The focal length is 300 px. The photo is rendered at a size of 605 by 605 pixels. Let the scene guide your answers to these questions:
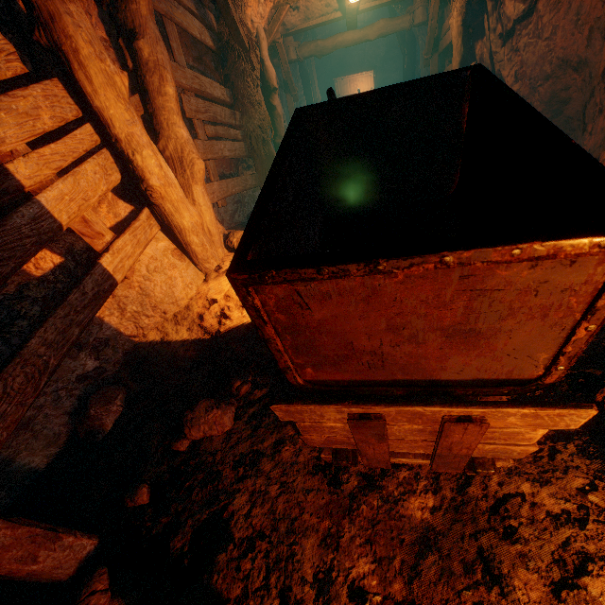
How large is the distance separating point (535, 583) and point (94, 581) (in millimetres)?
2150

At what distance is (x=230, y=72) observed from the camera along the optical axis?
206 inches

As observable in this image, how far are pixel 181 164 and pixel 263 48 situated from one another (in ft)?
18.2

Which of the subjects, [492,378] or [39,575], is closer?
[492,378]

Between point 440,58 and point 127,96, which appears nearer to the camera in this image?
point 127,96

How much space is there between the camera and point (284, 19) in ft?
23.5

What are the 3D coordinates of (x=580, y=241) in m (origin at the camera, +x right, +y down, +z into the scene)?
(0.61, -0.13, 0.67)

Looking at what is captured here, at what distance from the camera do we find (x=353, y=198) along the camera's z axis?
2193 mm

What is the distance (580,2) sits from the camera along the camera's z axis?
3.92 metres

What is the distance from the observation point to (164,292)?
298 cm

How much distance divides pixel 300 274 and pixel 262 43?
818cm

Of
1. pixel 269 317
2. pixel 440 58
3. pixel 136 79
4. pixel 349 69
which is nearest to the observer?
pixel 269 317

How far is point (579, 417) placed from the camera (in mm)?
1055

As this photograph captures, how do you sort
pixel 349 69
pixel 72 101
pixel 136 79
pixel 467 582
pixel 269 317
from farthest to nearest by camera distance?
1. pixel 349 69
2. pixel 136 79
3. pixel 72 101
4. pixel 467 582
5. pixel 269 317

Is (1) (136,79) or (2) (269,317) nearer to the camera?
(2) (269,317)

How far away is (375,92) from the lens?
1692 mm

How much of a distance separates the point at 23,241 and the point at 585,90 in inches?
261

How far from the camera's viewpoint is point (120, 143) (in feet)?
7.95

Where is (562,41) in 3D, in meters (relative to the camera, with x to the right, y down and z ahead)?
(3.73, -3.74, 4.33)

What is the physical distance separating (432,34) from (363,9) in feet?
6.22

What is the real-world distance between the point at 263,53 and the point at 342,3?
2.87m

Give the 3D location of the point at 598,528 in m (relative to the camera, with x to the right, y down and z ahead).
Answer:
(1.32, 1.01, 1.35)

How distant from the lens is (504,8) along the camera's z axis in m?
5.16
